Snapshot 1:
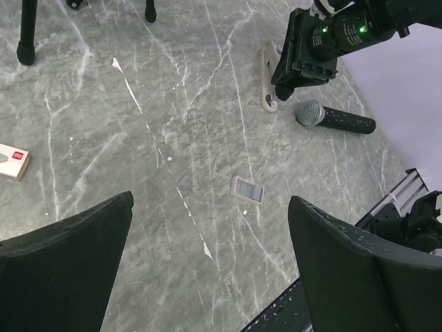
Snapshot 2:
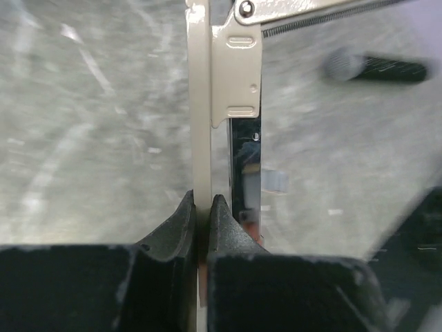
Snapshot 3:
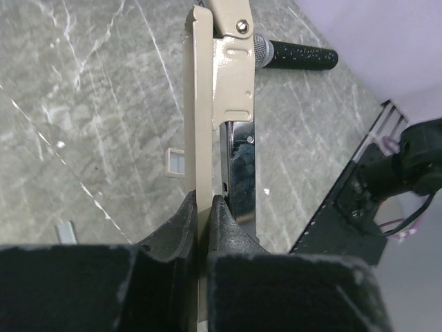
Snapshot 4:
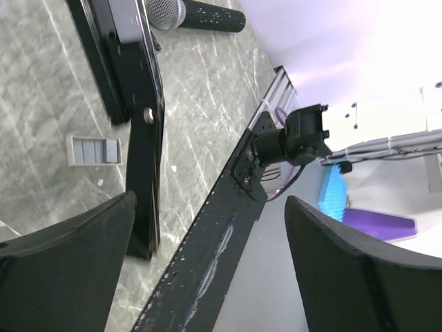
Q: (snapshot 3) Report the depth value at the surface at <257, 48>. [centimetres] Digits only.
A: 40.1
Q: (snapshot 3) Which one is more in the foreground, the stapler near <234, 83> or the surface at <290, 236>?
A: stapler near <234, 83>
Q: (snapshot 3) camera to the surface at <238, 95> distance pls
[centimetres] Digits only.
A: 12.3
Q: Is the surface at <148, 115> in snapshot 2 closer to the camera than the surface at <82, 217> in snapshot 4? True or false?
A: False
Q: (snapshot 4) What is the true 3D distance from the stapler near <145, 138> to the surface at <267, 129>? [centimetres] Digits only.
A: 43.1
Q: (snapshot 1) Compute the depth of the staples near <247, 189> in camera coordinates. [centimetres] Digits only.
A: 43.0
